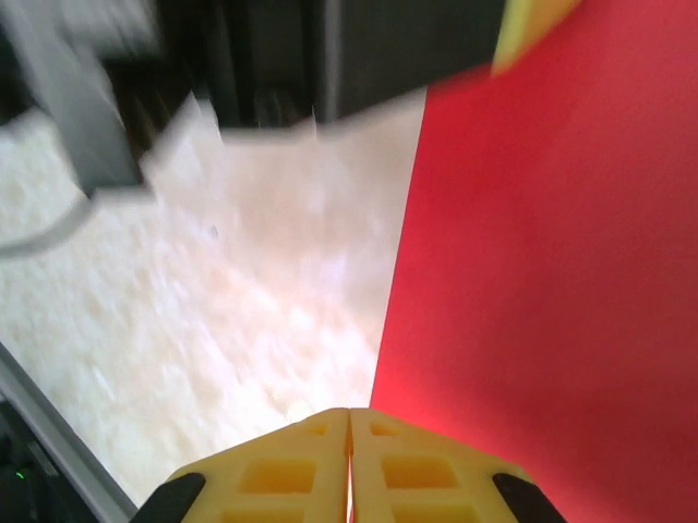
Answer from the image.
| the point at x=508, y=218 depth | 4.5 in |
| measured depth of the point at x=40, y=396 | 12.7 in |
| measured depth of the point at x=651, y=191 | 3.7 in |
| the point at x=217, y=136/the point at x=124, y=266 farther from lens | The point at x=124, y=266 |
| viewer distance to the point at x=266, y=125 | 3.2 in |
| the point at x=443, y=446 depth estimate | 2.8 in |
